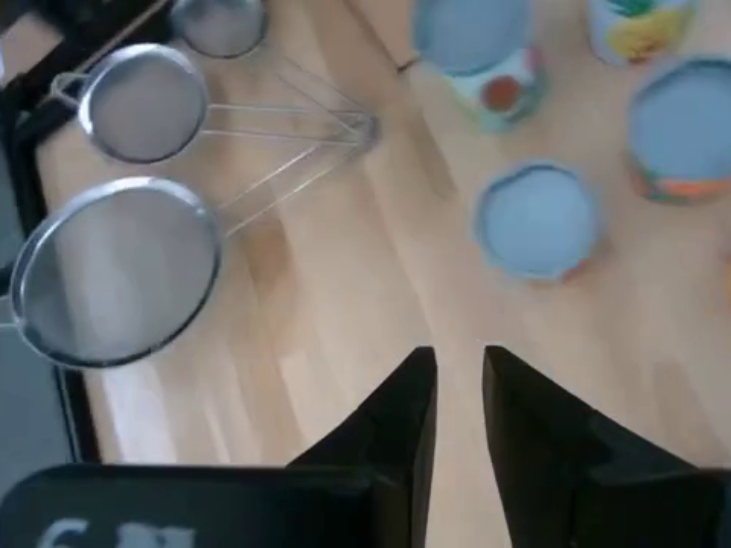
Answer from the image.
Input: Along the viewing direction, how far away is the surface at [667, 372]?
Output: Approx. 25.9 cm
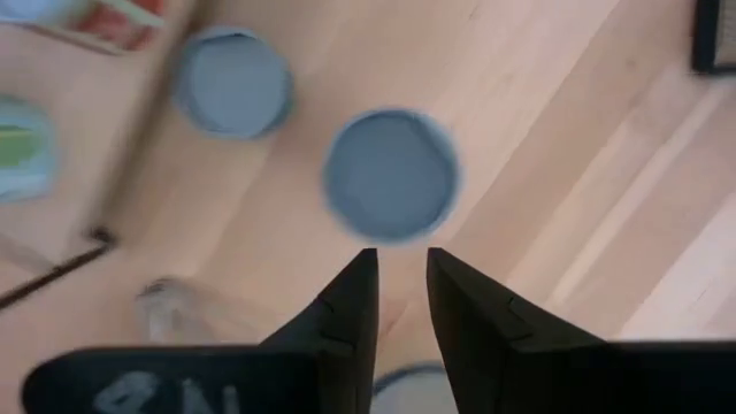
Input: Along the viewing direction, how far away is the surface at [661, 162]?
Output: Approx. 24.9 cm
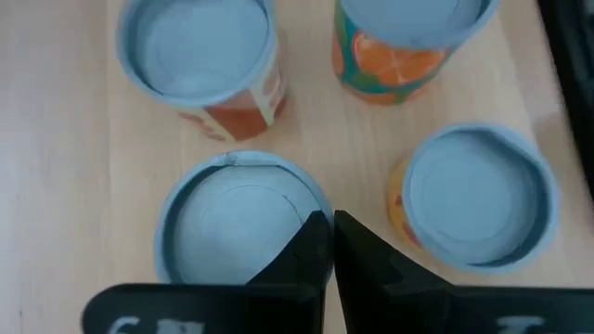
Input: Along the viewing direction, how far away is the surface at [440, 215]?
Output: Approx. 13.1 cm
